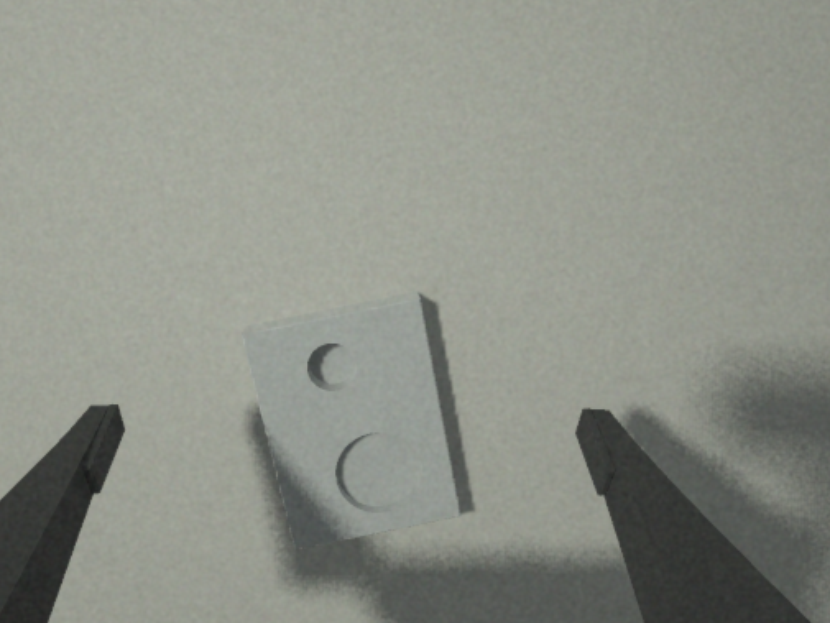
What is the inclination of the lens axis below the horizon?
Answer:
76 deg
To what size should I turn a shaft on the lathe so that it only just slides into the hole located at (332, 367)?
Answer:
15 millimetres
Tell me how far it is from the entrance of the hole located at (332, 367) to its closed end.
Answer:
7 millimetres
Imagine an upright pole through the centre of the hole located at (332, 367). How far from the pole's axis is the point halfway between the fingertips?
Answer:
6 millimetres
